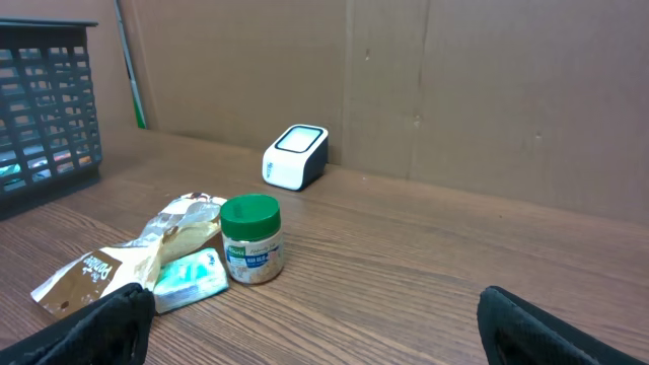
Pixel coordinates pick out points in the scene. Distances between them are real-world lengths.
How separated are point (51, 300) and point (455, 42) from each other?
0.63m

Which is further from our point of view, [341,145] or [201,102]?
[201,102]

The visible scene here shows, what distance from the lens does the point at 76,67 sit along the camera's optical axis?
0.54 m

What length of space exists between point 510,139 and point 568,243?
183 millimetres

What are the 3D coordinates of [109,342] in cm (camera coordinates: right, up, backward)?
(-4.8, -3.6, -7.4)

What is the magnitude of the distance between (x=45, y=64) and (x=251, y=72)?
14.72 inches

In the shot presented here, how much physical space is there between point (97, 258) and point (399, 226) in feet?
1.24

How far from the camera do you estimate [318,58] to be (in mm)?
656

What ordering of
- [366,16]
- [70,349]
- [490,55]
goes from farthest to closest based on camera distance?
[366,16]
[490,55]
[70,349]

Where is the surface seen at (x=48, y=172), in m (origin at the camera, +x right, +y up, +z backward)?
(-0.460, 0.014, -0.548)

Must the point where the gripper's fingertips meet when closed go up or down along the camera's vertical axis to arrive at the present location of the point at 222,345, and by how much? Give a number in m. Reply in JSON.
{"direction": "down", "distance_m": 0.116}

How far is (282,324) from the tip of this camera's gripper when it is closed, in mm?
255

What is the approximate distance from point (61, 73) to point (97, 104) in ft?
1.74

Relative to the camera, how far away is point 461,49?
53.0 centimetres

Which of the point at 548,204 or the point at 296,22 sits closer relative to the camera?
the point at 548,204

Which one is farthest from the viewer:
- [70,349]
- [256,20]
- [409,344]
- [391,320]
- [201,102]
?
[201,102]

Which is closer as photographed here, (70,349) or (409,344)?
(70,349)

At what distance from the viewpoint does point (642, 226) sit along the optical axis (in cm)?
49.0

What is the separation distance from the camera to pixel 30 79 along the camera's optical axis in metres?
0.48

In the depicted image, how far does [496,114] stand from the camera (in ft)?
1.76

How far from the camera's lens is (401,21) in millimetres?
560

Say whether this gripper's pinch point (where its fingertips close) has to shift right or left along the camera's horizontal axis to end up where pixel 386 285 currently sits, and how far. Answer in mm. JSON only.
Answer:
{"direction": "right", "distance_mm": 75}

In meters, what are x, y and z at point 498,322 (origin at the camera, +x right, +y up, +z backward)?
(0.047, -0.037, -0.086)

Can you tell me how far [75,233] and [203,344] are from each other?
11.99 inches

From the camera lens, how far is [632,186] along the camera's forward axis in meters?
0.48

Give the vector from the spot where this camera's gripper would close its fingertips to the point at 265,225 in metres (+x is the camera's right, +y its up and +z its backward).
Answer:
(-0.059, -0.012, -0.254)

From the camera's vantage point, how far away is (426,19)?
540 mm
